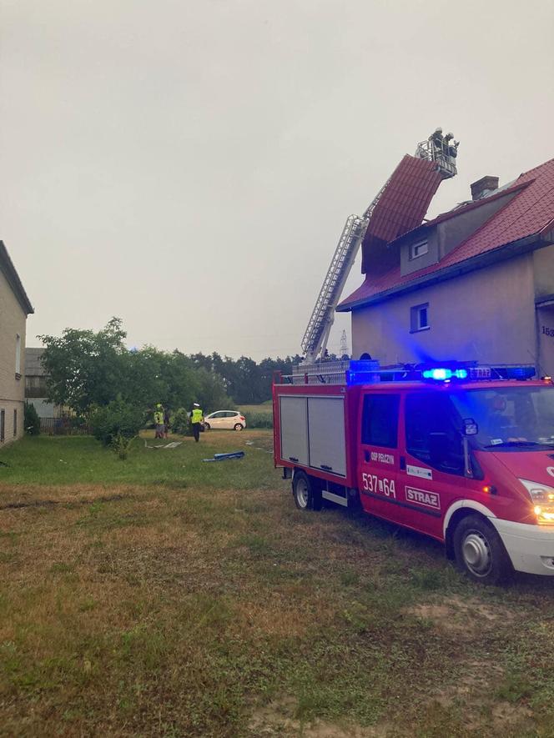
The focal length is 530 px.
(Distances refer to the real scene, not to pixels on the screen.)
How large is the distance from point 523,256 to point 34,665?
11.9 m

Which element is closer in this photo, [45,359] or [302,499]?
[302,499]

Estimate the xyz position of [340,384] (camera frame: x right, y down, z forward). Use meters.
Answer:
(0.93, 0.22, 7.70)

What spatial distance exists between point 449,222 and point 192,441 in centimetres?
1559

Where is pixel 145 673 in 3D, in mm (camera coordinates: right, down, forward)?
(-893, 2070, 3578)

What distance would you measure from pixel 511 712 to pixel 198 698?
6.26ft

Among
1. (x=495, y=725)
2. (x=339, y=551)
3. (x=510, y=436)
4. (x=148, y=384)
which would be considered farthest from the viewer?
(x=148, y=384)

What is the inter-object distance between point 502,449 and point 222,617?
312cm

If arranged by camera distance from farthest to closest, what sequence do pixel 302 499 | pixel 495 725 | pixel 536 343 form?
pixel 536 343 → pixel 302 499 → pixel 495 725

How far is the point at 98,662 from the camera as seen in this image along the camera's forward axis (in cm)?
372

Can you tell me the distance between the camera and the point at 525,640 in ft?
13.4

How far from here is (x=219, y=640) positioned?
408cm

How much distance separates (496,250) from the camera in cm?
1209

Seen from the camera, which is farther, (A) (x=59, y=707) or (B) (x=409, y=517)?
(B) (x=409, y=517)

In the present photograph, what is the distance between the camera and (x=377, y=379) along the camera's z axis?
7.50 m

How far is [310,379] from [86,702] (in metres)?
6.08

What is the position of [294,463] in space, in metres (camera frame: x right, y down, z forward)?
(0.30, 1.66, 9.27)

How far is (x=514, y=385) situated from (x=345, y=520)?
340 cm

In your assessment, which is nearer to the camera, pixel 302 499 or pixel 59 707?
pixel 59 707

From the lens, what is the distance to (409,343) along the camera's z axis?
16.3m

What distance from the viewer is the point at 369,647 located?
3.98 metres

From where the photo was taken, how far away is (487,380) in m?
6.16

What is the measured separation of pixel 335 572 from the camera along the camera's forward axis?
5.69 m
